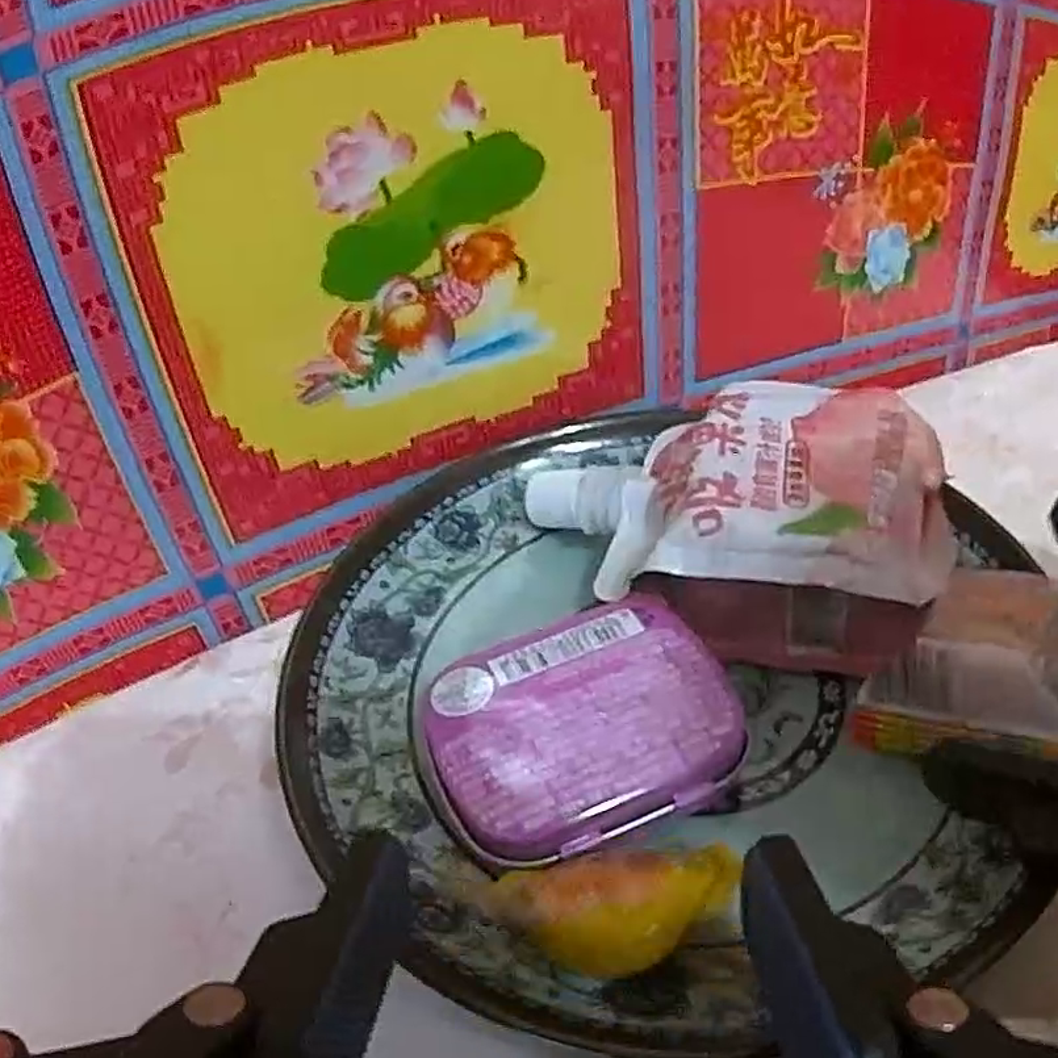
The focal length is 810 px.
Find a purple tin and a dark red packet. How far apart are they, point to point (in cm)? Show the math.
Purple tin: at (584, 727), depth ~ 14.6 cm
Dark red packet: at (801, 622), depth ~ 15.9 cm
Gap across the image ~ 4.9 cm
Depth gap = 15.9 - 14.6 = 1.3 cm
Straight-line distance = sqrt(gap across the image**2 + depth gap**2) = sqrt(4.9**2 + 1.3**2) = 5.1 cm
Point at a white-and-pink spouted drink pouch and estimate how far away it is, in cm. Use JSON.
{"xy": [774, 510], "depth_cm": 16.2}
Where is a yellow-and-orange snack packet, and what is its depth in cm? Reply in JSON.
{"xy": [623, 911], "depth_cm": 12.1}
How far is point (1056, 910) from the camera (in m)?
0.131
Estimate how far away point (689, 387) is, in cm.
24.1
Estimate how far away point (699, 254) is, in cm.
21.0
